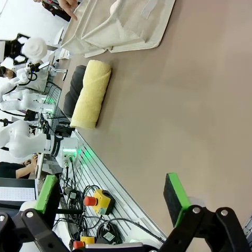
Prompt: Tell which is farther away: the emergency stop button located at (93, 201) or the yellow towel located at (90, 93).
Response: The emergency stop button

Prompt: I want the one farther from the camera, the surface at (112, 32) or the surface at (244, 59).
Response: The surface at (112, 32)

Prompt: Relative to the surface at (164, 231), how far back does the surface at (49, 117) sit? Report lengths in centimetres.
Response: Around 178.6 cm

Prompt: depth from camera for the surface at (110, 147)
Report lengths in centimetres.
Response: Around 50.1 cm

Prompt: Camera distance of the surface at (107, 57)? Report lengths in centimetres.
Response: Around 64.7 cm

Prompt: I need to know: is the surface at (21, 74) over 100 cm from the camera? Return a boolean.
Response: True

Prompt: What distance separates the emergency stop button located at (93, 201) from the yellow towel located at (90, 93)? Report lengths in centimetres.
Response: Around 38.9 cm

